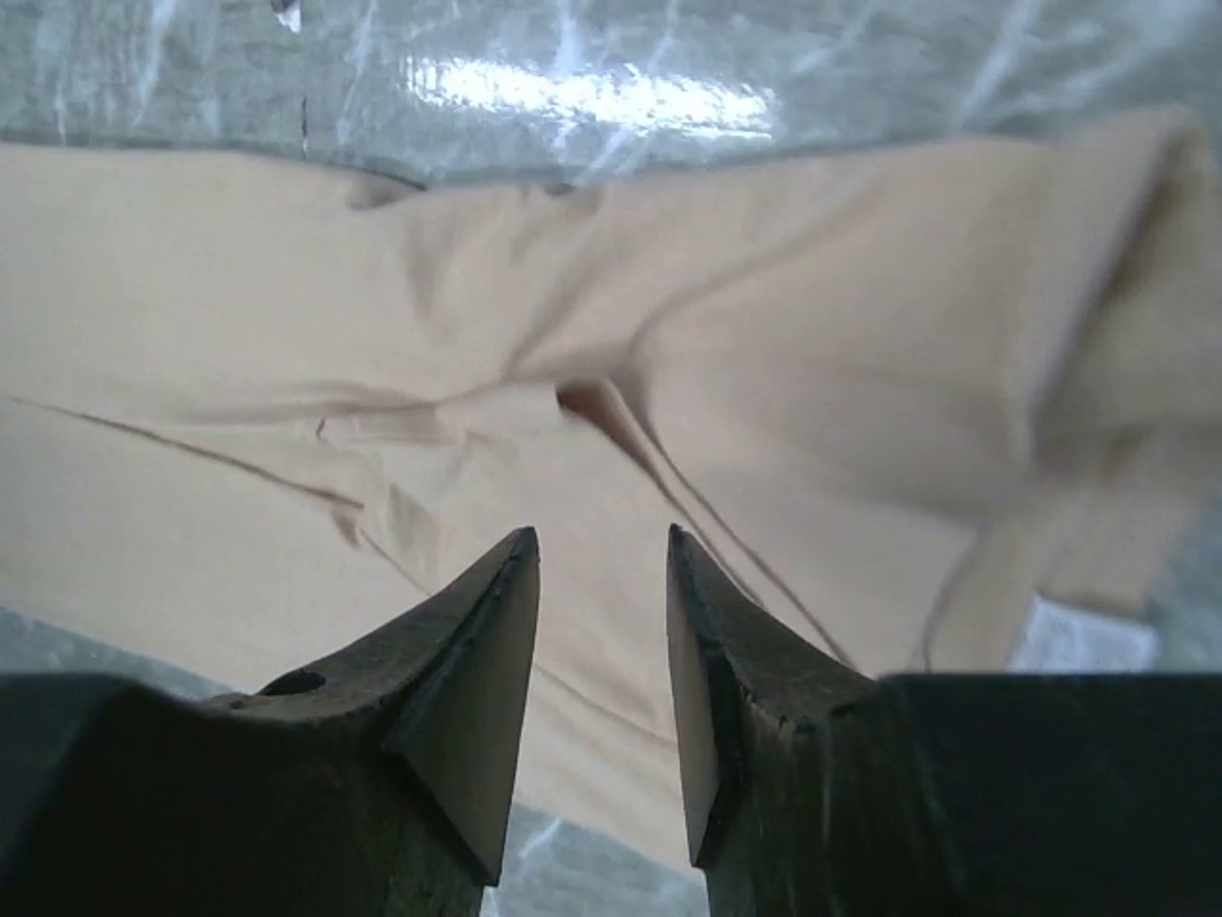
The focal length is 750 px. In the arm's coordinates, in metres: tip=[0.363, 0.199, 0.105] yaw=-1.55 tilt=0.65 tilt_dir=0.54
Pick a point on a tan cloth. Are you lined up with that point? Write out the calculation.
Tan cloth: pixel (913, 377)
Going straight down, the gripper lands at: (712, 432)
Offset right in the picture ≈ 0.054 m
Offset up in the picture ≈ 0.021 m
Picture right, in the arm's axes = (cos(yaw), sin(yaw)) = (cos(-1.55), sin(-1.55)) = (0.021, -1.000)
Picture up, in the arm's axes = (-sin(yaw), cos(yaw)) = (1.000, 0.021)
Move = offset right · picture right + offset up · picture up = 0.054 · (0.021, -1.000) + 0.021 · (1.000, 0.021) = (0.022, -0.054) m
Goal = tip + move = (0.363, 0.199) + (0.022, -0.054) = (0.385, 0.145) m
Length of the move = √(0.022² + (-0.054)²) = 0.058 m
Lined up (within 0.02 m)? 0.058 ≥ 0.02, so no
